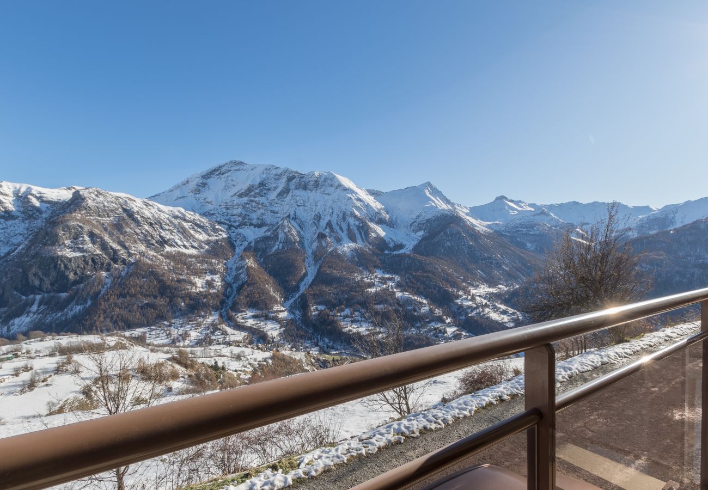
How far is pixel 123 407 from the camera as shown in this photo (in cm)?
1161

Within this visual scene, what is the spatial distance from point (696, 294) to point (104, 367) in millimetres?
16863

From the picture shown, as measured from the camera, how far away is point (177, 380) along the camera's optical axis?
61.0 ft

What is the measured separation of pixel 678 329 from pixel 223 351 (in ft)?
197

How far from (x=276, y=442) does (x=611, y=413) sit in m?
4.81

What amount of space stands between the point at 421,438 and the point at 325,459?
2.23 m

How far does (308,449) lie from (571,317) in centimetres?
529

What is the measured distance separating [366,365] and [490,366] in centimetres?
321

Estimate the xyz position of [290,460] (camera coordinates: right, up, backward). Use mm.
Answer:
(-700, -2356, -3984)

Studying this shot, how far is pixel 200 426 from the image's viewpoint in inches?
19.6

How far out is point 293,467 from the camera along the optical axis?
3.66 m

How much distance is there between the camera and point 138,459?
47 centimetres

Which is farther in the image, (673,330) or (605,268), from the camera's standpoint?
(605,268)

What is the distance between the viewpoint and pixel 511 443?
1.04 m

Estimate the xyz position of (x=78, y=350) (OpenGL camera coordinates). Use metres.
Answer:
(-22.67, -8.68, -30.00)

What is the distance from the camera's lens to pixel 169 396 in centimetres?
1534

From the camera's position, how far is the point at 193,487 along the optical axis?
3.73 m

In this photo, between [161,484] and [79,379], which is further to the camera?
[79,379]

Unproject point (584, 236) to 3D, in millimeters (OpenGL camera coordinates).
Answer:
(9937, 364, -15695)

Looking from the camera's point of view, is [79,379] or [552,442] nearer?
[552,442]

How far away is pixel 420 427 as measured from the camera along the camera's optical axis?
1970mm

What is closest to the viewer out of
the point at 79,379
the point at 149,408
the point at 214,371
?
the point at 149,408

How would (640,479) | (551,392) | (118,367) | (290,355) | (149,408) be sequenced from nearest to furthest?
(149,408)
(551,392)
(640,479)
(118,367)
(290,355)
